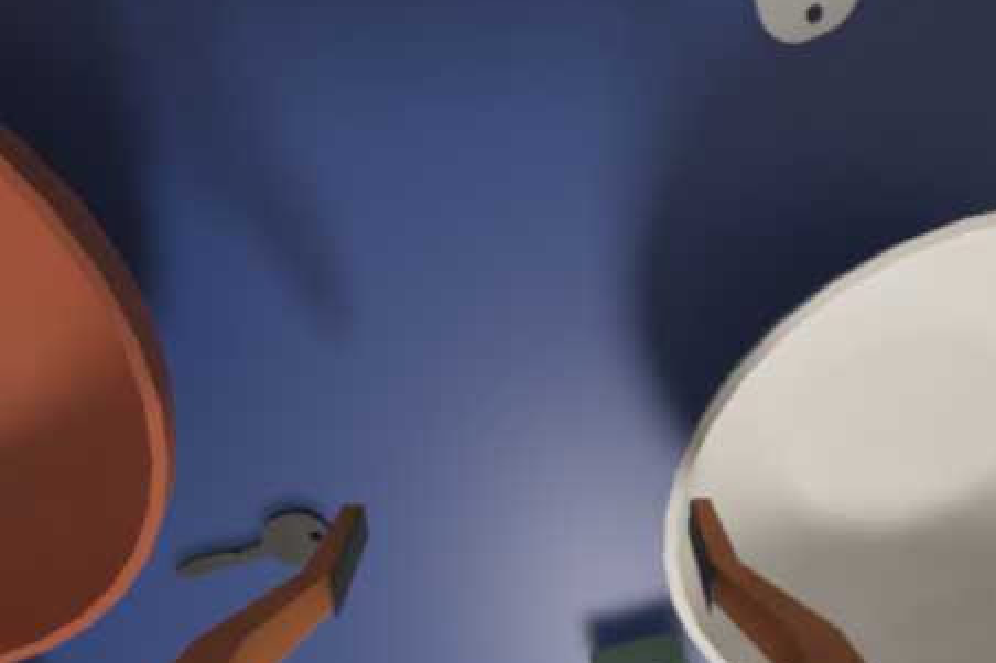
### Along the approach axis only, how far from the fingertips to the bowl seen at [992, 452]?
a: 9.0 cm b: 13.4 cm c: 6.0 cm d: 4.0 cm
d: 4.0 cm

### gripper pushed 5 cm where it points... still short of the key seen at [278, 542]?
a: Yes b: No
b: No

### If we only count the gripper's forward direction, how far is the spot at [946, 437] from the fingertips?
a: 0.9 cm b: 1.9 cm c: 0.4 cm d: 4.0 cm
d: 4.0 cm

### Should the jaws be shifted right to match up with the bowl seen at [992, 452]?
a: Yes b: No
a: Yes

